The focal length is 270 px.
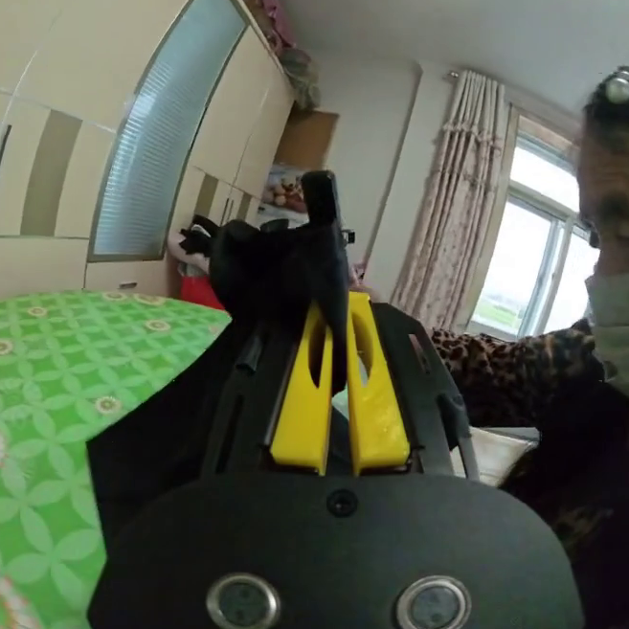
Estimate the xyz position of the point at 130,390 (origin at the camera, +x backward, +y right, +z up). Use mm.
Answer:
(-508, -409, -172)

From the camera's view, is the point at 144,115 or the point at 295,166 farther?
the point at 295,166

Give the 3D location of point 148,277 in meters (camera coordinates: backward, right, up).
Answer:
(-1.150, -0.800, 0.168)

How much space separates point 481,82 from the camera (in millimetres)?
1383

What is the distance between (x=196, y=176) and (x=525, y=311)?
9.401 feet

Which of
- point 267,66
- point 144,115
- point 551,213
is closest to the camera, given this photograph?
point 144,115

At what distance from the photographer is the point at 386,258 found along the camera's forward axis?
2024 mm

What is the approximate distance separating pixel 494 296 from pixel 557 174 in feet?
4.80

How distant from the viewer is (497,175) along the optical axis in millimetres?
1541

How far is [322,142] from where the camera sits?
1.98 m

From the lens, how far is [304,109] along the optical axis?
186.7 cm

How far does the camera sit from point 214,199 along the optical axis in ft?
4.64

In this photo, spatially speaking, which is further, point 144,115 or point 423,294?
point 423,294

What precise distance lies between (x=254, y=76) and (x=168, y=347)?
1.60m

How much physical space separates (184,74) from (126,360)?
1189 millimetres

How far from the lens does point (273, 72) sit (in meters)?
1.34

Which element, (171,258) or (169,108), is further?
(171,258)

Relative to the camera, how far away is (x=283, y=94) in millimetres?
1565

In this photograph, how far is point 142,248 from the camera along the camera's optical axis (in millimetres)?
1053

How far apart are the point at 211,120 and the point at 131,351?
1.19 meters

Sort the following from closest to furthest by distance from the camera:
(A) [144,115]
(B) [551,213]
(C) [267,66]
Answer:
(A) [144,115] < (C) [267,66] < (B) [551,213]

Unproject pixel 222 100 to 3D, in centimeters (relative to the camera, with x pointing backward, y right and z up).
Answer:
(-110.1, -51.2, 112.7)

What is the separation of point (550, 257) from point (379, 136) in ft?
6.48
